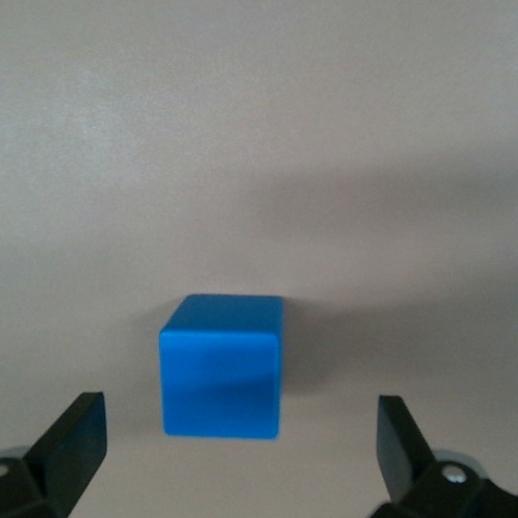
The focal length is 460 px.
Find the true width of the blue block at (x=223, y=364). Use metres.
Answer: 0.050
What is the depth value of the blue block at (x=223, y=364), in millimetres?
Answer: 189
